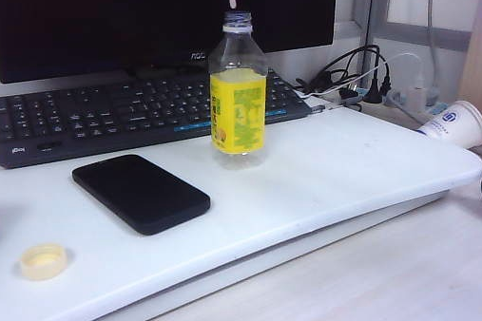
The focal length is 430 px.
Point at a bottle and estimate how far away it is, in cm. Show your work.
Pixel: (238, 63)
Edge pixels: (238, 11), (238, 159)
Size in the image = 159 − 11 = 148 px
Physical size ≈ 16.1 cm
Depth = focal length × physical size / size in the image = 430 × 16.1 / 148 = 46.8 cm
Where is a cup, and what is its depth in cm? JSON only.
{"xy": [459, 124], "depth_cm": 61.8}
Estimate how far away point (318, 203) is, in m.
0.441
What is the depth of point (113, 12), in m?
0.586
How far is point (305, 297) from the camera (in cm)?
39.9
